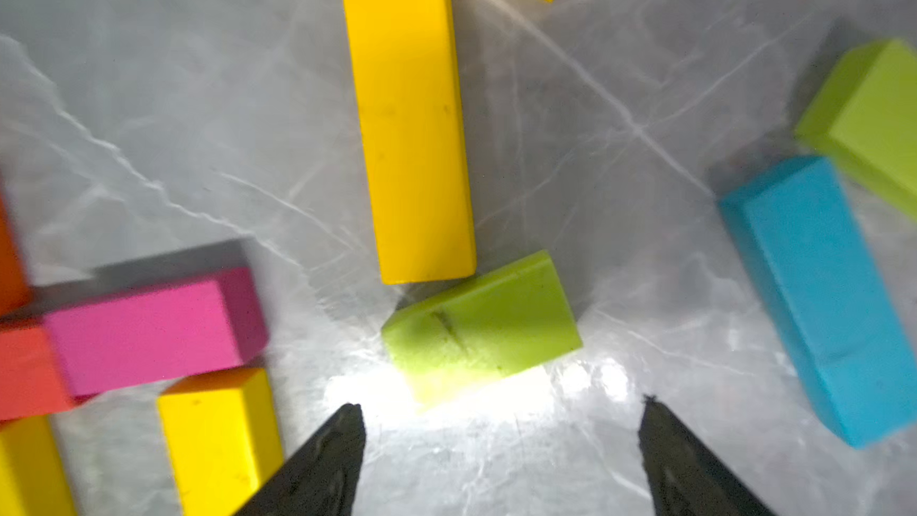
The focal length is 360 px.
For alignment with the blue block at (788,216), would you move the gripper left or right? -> right
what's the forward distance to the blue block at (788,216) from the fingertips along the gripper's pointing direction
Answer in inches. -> 1.5 in
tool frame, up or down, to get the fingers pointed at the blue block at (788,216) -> up
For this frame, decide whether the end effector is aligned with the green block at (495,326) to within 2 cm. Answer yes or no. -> yes
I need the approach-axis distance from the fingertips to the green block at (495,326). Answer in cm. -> 2.6 cm
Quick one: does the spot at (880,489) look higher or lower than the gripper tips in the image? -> lower
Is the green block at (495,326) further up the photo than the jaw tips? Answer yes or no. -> yes
